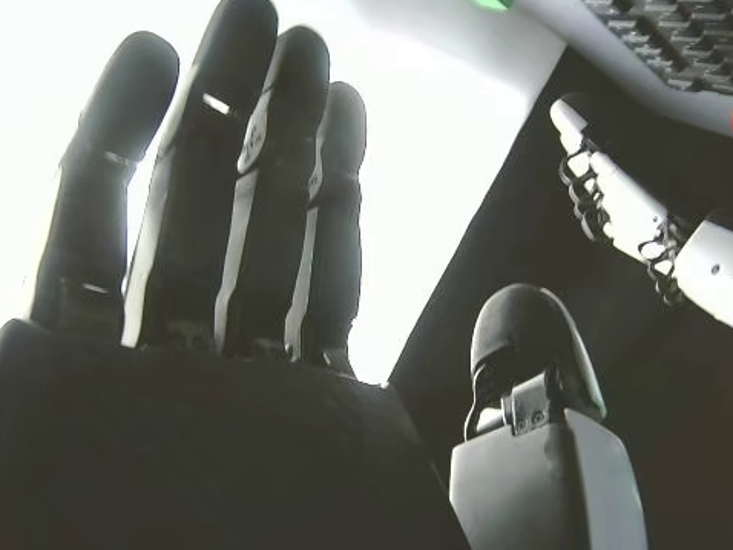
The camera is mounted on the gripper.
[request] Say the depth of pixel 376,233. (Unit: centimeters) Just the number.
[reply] 52.8
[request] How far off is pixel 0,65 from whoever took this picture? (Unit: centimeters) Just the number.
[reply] 32.3
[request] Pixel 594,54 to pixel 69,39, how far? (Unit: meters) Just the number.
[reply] 0.470
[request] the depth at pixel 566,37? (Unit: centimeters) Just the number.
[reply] 51.2
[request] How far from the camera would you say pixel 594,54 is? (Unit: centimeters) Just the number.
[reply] 52.6
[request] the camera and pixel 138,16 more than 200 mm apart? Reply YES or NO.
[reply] YES
